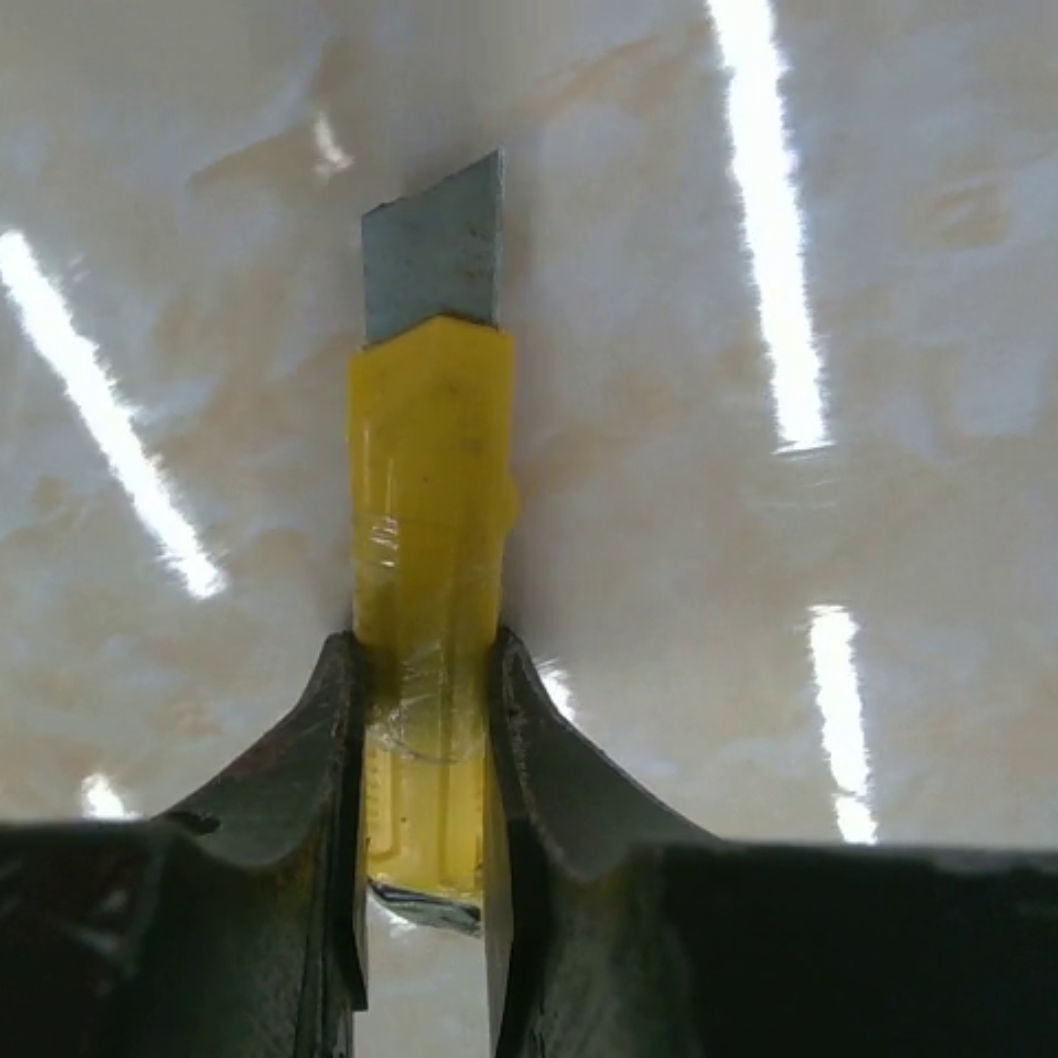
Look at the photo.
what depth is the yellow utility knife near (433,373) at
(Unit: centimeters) 11.5 centimeters
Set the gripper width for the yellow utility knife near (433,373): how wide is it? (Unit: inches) 0.9 inches
